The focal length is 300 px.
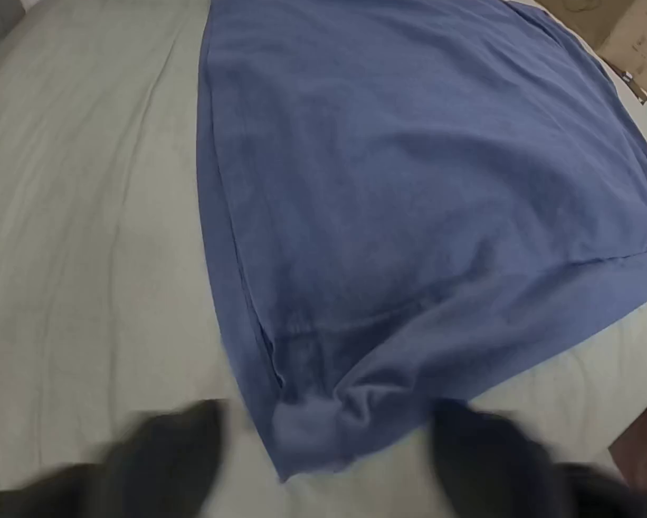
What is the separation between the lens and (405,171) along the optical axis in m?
0.170

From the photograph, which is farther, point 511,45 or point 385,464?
point 511,45

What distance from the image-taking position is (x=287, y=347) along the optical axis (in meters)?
0.131

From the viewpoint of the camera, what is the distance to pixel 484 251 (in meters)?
0.157

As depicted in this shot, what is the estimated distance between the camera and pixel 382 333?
13.7 cm

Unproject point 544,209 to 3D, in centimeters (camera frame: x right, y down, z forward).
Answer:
(15.8, -3.8, 17.6)

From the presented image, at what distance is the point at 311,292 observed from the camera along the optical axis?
0.141 m

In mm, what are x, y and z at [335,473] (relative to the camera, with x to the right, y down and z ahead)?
(6, 99, 115)

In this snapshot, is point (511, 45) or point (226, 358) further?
point (511, 45)

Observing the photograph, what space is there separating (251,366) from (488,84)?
289 millimetres

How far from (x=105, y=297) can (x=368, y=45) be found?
10.40 inches

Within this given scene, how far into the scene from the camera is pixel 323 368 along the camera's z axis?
130mm

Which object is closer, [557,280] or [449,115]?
[557,280]

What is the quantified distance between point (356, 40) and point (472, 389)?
0.889 ft

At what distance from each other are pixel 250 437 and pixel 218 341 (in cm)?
4.7

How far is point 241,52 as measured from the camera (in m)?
0.200

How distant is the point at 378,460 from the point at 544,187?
0.698 ft

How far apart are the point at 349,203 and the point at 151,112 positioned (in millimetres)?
153

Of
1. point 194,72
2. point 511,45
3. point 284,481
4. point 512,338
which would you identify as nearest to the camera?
point 284,481

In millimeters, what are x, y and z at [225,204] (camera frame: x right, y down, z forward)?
(-52, -30, 153)

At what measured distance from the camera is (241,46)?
20.3 cm

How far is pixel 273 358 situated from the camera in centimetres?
12.9

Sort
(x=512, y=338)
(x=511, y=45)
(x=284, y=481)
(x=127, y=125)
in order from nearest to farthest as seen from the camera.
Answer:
(x=284, y=481), (x=512, y=338), (x=127, y=125), (x=511, y=45)
